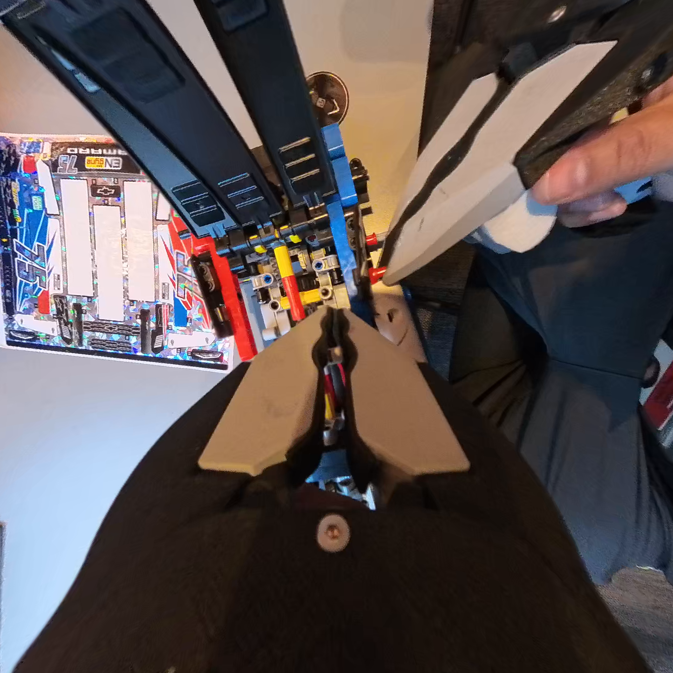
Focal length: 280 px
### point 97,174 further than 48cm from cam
No.

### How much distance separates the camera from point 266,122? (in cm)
I'd estimate 10.6cm.

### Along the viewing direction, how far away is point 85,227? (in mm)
Around 209mm.

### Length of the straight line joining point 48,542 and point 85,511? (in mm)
I'd say 53mm.

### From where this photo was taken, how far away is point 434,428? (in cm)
The depth is 7.3cm.

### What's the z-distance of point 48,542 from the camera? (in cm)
About 25.2cm.

